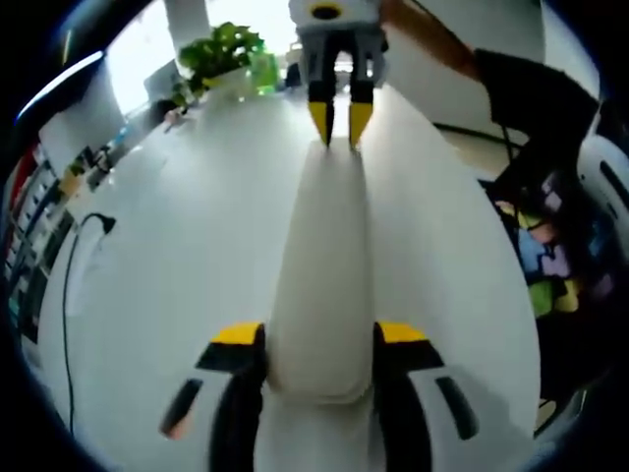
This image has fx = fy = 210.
> I'm trying to tell which is farther from the camera, the spot at 480,147 or the spot at 246,79. Answer in JSON.
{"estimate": "spot at 480,147"}
> How far is the spot at 272,255 from me, looking through this camera? Report lengths in cm. Answer in JSON.
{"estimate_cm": 16.6}
> So how far is the spot at 272,255 from the spot at 449,355? Report lengths in cm. Answer in JSON.
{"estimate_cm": 15.5}
> What's the straight distance from the spot at 478,176 over to the spot at 480,147? Report lengths in cm. Answer in JSON.
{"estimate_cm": 214.1}
